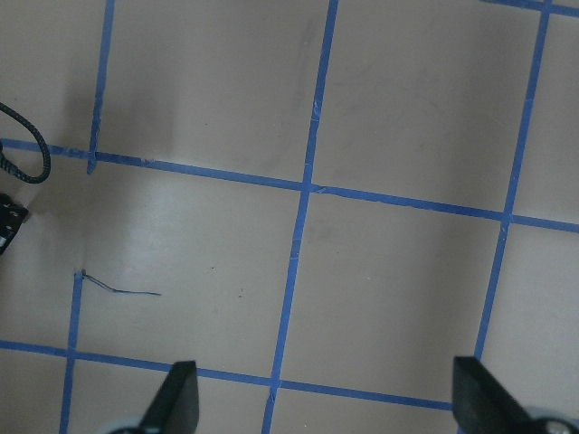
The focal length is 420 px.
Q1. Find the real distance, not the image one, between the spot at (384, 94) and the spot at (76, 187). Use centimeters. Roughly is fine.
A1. ~37 cm

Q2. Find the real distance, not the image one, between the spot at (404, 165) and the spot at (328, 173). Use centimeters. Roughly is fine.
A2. ~9 cm

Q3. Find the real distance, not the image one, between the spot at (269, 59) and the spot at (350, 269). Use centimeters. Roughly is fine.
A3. ~26 cm

